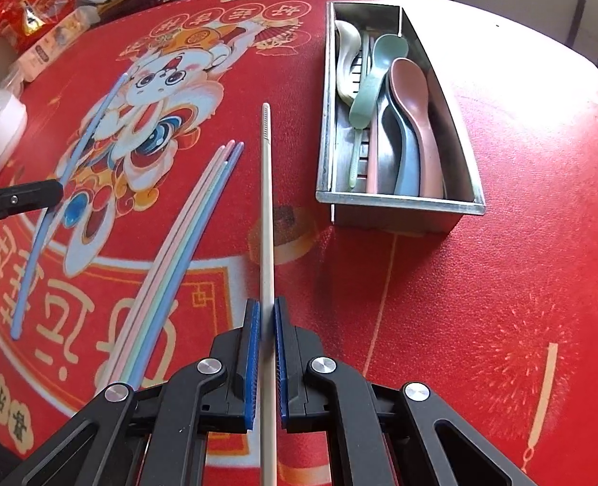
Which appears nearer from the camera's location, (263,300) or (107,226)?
(263,300)

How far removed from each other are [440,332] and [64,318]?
0.28m

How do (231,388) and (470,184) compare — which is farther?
(470,184)

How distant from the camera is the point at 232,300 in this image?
0.583 ft

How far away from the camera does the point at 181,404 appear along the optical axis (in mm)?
61

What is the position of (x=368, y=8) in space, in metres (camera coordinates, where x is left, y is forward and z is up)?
(-0.091, 0.258, 0.269)

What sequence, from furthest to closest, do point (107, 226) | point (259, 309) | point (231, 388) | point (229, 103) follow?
1. point (229, 103)
2. point (107, 226)
3. point (259, 309)
4. point (231, 388)

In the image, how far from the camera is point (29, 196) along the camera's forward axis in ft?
0.42

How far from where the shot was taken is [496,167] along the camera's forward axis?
19.5 cm

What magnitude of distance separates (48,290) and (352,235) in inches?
10.39

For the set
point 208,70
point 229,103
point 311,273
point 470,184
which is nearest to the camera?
point 470,184

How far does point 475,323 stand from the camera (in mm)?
154

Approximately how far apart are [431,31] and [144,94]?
1.225ft

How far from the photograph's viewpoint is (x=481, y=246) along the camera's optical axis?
0.566 ft

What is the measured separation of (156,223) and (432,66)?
256 mm

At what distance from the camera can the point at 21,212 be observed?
4.96 inches

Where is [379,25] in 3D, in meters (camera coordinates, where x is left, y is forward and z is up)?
(-0.105, 0.274, 0.257)

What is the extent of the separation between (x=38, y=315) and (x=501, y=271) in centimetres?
37.6

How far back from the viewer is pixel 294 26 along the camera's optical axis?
12.16 inches

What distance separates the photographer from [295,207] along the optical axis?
0.653 ft

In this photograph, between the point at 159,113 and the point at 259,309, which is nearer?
the point at 259,309

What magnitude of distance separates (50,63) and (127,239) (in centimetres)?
75.8

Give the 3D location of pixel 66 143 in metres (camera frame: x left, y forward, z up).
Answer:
(0.296, 0.278, 0.130)
